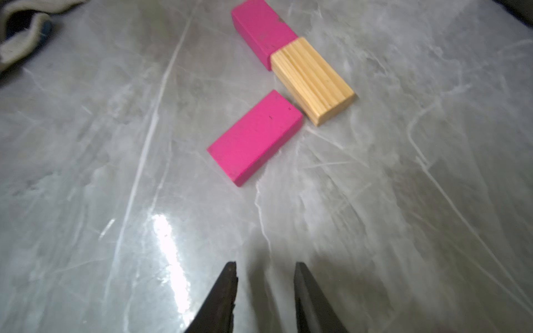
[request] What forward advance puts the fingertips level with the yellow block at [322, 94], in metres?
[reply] About 0.07 metres
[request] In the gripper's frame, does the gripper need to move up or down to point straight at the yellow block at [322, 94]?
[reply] Up
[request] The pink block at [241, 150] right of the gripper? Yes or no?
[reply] No
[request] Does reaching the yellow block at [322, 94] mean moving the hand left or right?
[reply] Right
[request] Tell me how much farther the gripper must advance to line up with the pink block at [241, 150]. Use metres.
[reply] About 0.05 metres
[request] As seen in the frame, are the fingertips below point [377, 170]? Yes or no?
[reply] Yes
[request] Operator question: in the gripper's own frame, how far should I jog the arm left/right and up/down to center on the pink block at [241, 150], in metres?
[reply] Left 0.02 metres, up 0.04 metres
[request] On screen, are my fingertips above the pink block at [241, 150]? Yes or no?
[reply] No
